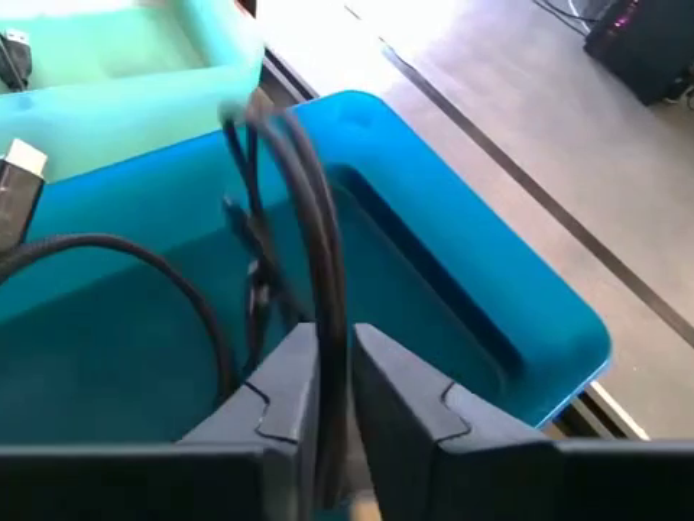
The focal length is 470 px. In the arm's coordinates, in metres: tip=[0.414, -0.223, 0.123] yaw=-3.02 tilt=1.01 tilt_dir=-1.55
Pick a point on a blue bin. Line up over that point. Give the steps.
Blue bin: pixel (91, 366)
Spot straight below the gripper: (340, 340)
Offset right in the image: about -0.089 m
Offset up in the image: about 0.041 m, ignoring height (the point only appears below the landing spot because of the viewpoint)
Image right, in the arm's axes = (cos(yaw), sin(yaw)) = (cos(-3.02), sin(-3.02)) = (-0.993, -0.121)
Image up, in the arm's axes = (-sin(yaw), cos(yaw)) = (0.121, -0.993)
Move = offset right * image right + offset up * image up = -0.089 * (-0.993, -0.121) + 0.041 * (0.121, -0.993) = (0.093, -0.030) m
Goal = tip + move = (0.414, -0.223) + (0.093, -0.030) = (0.507, -0.253) m
Distance to move = sqrt(0.093^2 + (-0.030)^2) = 0.098 m
Lined up before moving (within 0.02 m)? 0.098 >= 0.02, so no
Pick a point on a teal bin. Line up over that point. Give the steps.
Teal bin: pixel (139, 65)
Spot straight below the gripper: (340, 340)
Offset right in the image: about -0.109 m
Offset up in the image: about 0.267 m
Image right, in the arm's axes = (cos(yaw), sin(yaw)) = (cos(-3.02), sin(-3.02)) = (-0.993, -0.121)
Image up, in the arm's axes = (-sin(yaw), cos(yaw)) = (0.121, -0.993)
Move = offset right * image right + offset up * image up = -0.109 * (-0.993, -0.121) + 0.267 * (0.121, -0.993) = (0.141, -0.252) m
Goal = tip + move = (0.414, -0.223) + (0.141, -0.252) = (0.555, -0.475) m
Distance to move = sqrt(0.141^2 + (-0.252)^2) = 0.289 m
Lined up before moving (within 0.02 m)? 0.289 >= 0.02, so no
